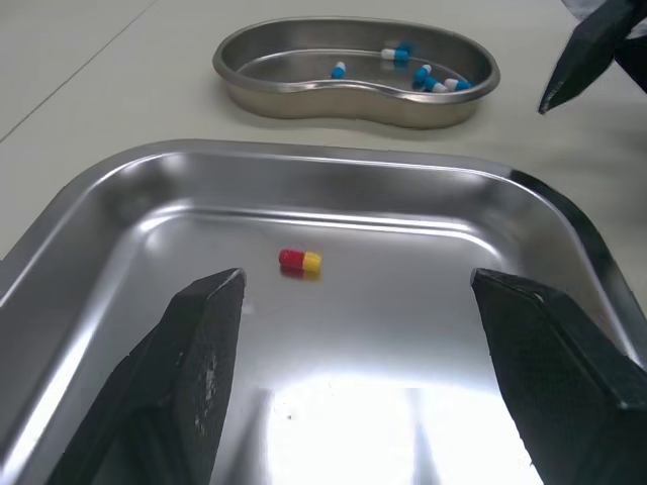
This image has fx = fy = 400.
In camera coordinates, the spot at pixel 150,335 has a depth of seven centimetres.
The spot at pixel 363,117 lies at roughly twenty-four centimetres from the camera.
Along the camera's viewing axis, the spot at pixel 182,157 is eighteen centimetres out.
